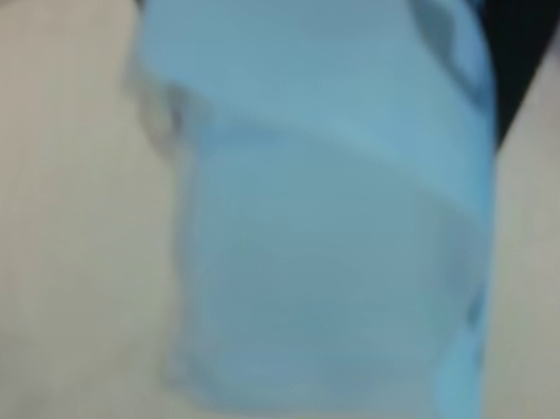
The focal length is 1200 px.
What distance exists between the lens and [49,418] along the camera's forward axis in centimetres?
19.6

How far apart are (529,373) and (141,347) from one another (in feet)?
0.243

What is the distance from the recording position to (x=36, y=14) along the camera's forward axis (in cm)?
25.0

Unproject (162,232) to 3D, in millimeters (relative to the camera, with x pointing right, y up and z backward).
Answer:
(-22, -4, -225)

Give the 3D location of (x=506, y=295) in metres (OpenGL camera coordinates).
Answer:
(0.045, -0.017, -0.237)

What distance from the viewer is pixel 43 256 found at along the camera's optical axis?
21.5cm

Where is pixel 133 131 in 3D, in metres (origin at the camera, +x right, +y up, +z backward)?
(-0.029, 0.015, -0.238)

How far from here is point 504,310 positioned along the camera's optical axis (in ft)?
0.769

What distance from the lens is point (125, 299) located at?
0.701ft

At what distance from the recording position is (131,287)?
215 mm

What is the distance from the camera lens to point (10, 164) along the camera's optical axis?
0.225 meters

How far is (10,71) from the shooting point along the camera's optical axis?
239 mm

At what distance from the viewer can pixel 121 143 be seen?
23.5cm
